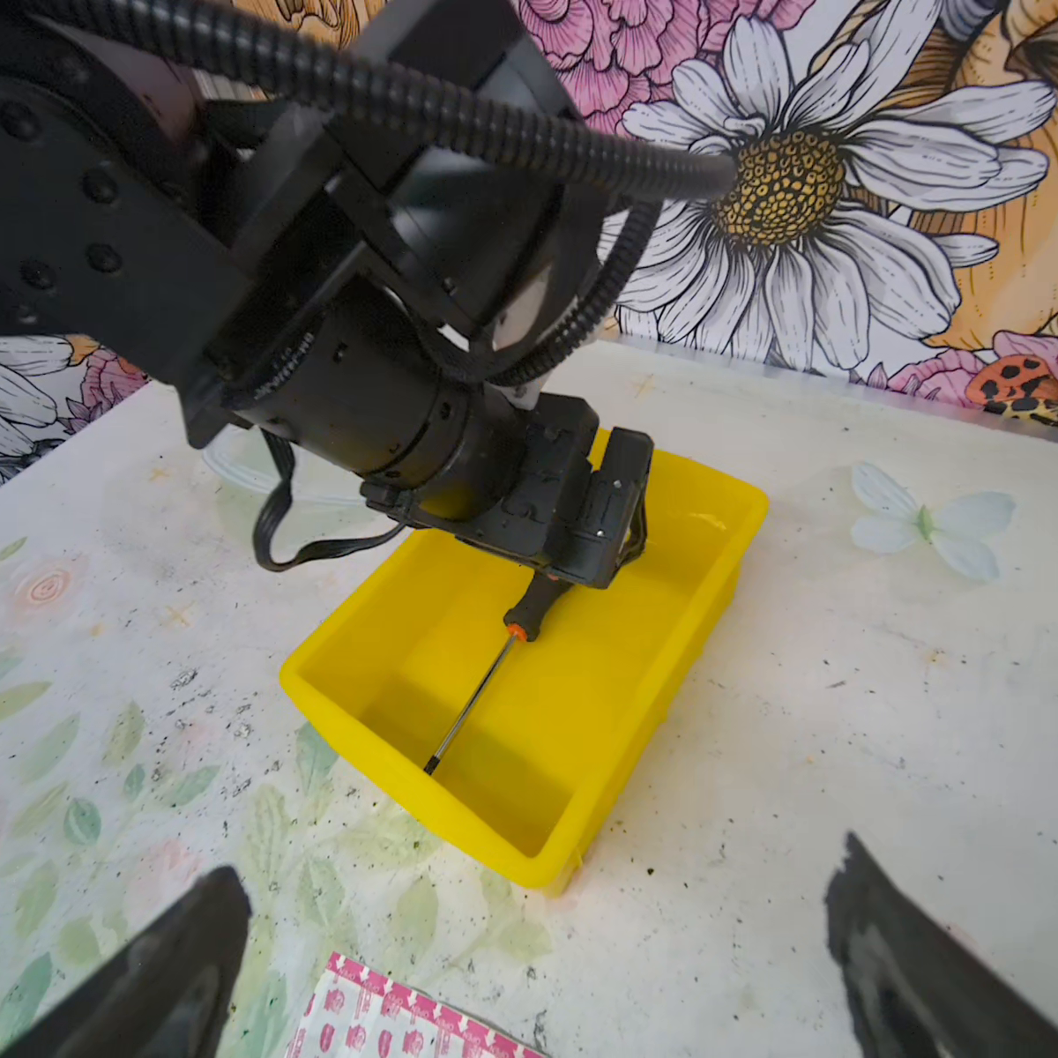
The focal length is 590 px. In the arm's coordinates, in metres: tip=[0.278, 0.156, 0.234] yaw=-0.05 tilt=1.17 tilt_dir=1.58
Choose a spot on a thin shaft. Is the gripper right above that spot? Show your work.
Thin shaft: at (510, 648)
Spot straight below the gripper: (605, 1018)
Offset right in the picture ≈ -0.046 m
Offset up in the picture ≈ 0.183 m
Picture right, in the arm's axes = (cos(yaw), sin(yaw)) = (cos(-0.05), sin(-0.05)) = (0.999, -0.050)
Picture up, in the arm's axes = (-sin(yaw), cos(yaw)) = (0.050, 0.999)
Move = offset right · picture right + offset up · picture up = -0.046 · (0.999, -0.050) + 0.183 · (0.050, 0.999) = (-0.037, 0.185) m
Target = tip + move = (0.278, 0.156) + (-0.037, 0.185) = (0.241, 0.341) m
Length of the move = √((-0.037)² + 0.185²) = 0.189 m
Lined up (within 0.02 m)? 0.189 ≥ 0.02, so no
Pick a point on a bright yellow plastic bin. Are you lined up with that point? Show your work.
Bright yellow plastic bin: at (381, 677)
Spot straight below the gripper: (605, 1018)
Offset right in the picture ≈ -0.127 m
Offset up in the picture ≈ 0.166 m
Picture right, in the arm's axes = (cos(yaw), sin(yaw)) = (cos(-0.05), sin(-0.05)) = (0.999, -0.050)
Picture up, in the arm's axes = (-sin(yaw), cos(yaw)) = (0.050, 0.999)
Move = offset right · picture right + offset up · picture up = -0.127 · (0.999, -0.050) + 0.166 · (0.050, 0.999) = (-0.119, 0.172) m
Target = tip + move = (0.278, 0.156) + (-0.119, 0.172) = (0.159, 0.328) m
Length of the move = √((-0.119)² + 0.172²) = 0.209 m
Lined up (within 0.02 m)? 0.209 ≥ 0.02, so no
